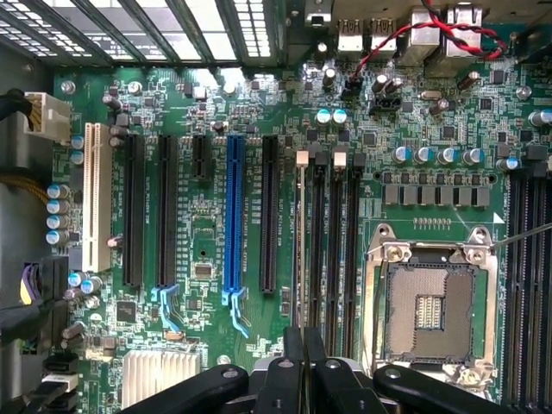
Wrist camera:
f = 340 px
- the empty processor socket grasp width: 0.048m.
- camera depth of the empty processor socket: 0.198m.
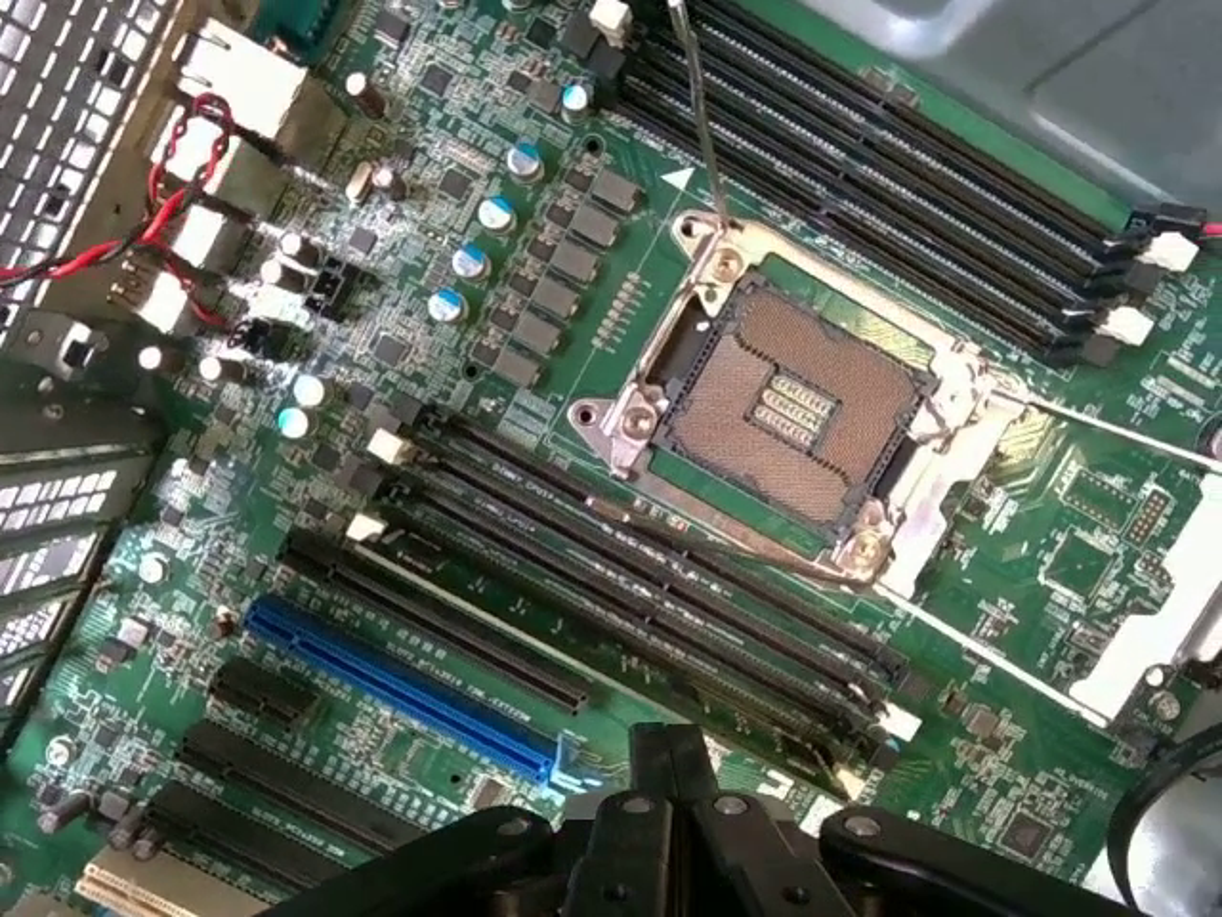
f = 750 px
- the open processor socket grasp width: 0.086m.
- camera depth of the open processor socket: 0.203m.
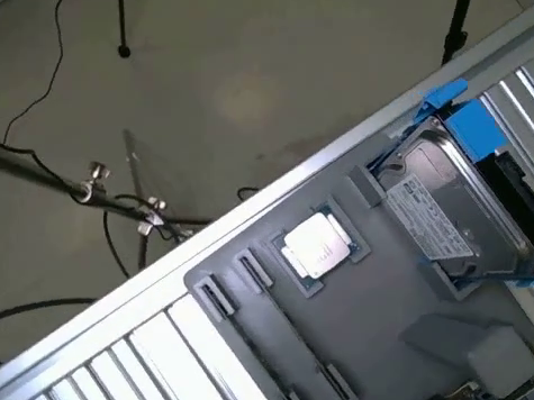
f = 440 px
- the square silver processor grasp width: 0.050m.
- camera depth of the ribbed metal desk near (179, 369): 0.365m.
